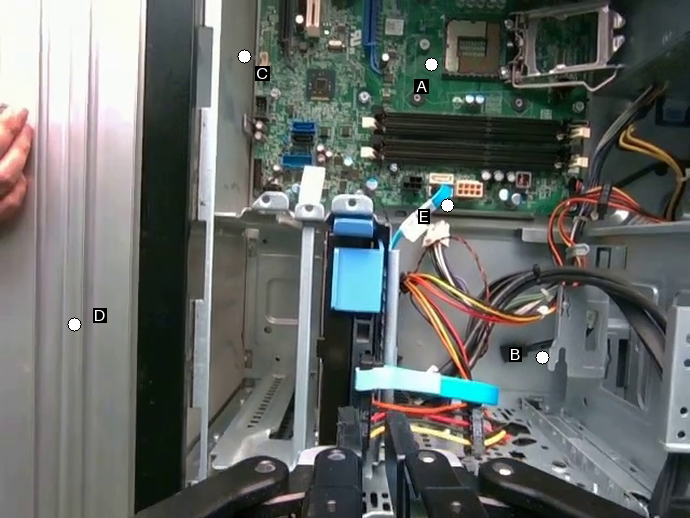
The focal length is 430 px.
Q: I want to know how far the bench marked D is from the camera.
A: 13.7 inches
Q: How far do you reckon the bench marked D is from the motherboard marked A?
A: 13.8 inches
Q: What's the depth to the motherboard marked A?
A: 12.5 inches
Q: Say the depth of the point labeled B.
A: 13.3 inches
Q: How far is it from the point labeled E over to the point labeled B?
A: 5.6 inches
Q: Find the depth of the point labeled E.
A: 12.8 inches
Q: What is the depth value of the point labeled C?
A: 11.6 inches
